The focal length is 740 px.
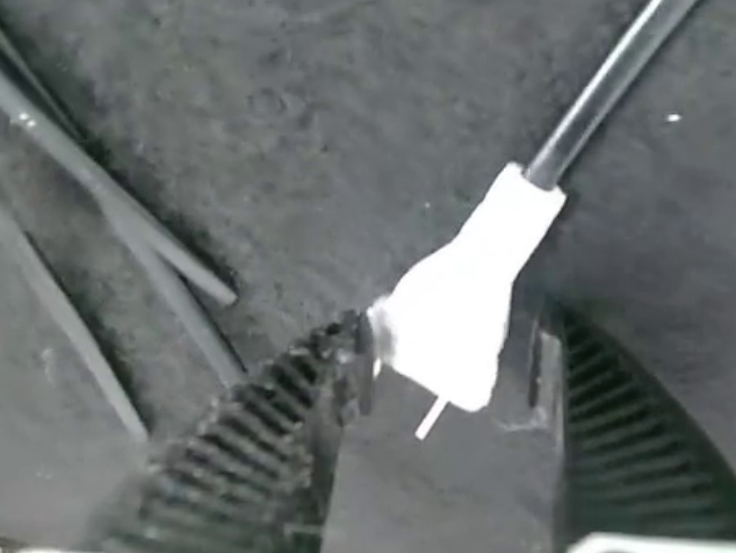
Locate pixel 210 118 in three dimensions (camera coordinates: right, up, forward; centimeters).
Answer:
(-2.5, 2.5, 12.0)

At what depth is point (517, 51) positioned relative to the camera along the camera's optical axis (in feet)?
0.326

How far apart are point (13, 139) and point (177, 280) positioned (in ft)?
0.122

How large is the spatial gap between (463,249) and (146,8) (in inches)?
2.38

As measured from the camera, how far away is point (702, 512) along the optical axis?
0.084 meters

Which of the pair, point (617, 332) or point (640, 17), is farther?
point (617, 332)

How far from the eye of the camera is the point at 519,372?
133 mm

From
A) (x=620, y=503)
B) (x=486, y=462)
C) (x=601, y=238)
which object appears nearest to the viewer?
(x=620, y=503)

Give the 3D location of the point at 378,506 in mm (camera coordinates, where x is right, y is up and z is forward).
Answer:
(3, -52, 172)

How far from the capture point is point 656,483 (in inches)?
3.49

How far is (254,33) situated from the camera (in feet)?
0.357

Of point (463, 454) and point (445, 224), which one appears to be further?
point (463, 454)

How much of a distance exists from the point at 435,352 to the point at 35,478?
5.20 inches

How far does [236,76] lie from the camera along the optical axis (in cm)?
11.4

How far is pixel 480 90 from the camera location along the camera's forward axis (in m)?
0.104

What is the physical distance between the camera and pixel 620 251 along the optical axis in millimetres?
114

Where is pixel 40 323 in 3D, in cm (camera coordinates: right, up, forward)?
(-6.9, -1.0, 16.4)

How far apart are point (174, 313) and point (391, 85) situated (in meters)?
0.069

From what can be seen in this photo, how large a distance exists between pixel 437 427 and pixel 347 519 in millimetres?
43

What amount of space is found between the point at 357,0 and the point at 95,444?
132mm

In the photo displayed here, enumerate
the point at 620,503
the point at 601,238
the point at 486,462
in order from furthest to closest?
1. the point at 486,462
2. the point at 601,238
3. the point at 620,503

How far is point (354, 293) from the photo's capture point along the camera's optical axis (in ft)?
0.441
